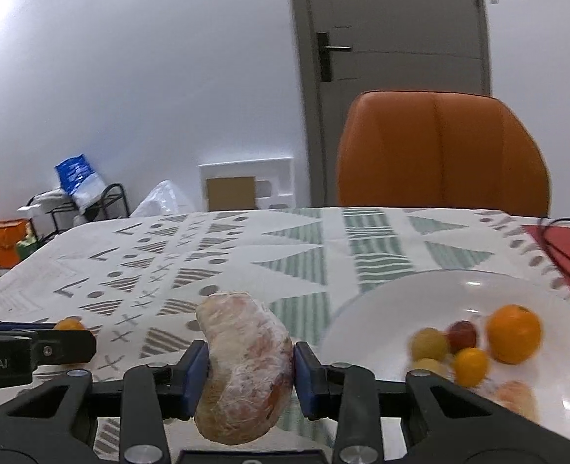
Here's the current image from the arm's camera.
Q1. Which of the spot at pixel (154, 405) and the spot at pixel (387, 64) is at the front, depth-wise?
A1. the spot at pixel (154, 405)

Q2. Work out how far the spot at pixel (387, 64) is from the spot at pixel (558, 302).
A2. 1.50 m

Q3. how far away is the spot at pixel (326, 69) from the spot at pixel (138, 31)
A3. 0.93 m

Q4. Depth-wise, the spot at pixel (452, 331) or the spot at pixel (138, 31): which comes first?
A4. the spot at pixel (452, 331)

